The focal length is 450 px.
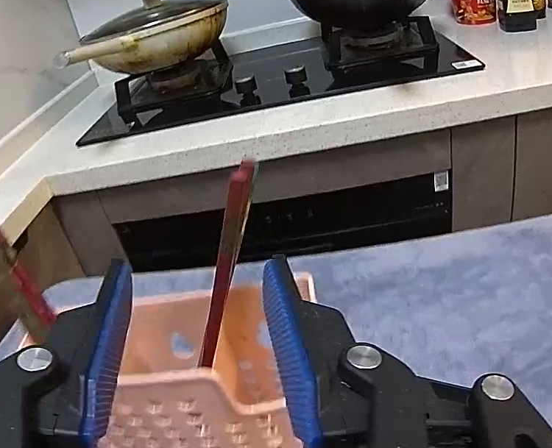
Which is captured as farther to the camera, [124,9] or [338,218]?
[124,9]

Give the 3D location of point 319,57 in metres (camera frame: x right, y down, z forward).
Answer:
(0.100, -0.344, 0.915)

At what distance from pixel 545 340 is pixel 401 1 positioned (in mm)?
633

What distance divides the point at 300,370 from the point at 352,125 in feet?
1.972

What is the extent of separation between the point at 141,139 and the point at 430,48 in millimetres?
562

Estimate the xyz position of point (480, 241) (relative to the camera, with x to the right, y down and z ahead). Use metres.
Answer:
(0.219, 0.025, 0.455)

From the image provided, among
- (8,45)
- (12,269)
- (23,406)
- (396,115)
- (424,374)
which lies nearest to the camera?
(23,406)

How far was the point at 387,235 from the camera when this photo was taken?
779 mm

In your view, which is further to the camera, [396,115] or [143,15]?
[143,15]

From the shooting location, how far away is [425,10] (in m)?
1.068

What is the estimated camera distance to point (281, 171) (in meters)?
0.706

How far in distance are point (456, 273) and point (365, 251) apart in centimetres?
10.6

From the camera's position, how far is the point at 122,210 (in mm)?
757

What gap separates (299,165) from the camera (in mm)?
698

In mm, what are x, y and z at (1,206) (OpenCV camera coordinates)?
(-441, -18, 643)

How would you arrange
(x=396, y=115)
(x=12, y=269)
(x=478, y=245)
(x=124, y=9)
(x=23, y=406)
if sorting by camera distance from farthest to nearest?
(x=124, y=9)
(x=396, y=115)
(x=478, y=245)
(x=12, y=269)
(x=23, y=406)

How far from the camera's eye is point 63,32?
1.048 metres

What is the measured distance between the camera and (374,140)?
66.3 cm

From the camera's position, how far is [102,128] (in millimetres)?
839

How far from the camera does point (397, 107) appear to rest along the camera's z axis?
64.6 centimetres

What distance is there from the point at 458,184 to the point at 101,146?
24.80 inches

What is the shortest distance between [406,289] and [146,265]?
55.0cm

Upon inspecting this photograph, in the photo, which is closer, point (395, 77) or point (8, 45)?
point (395, 77)
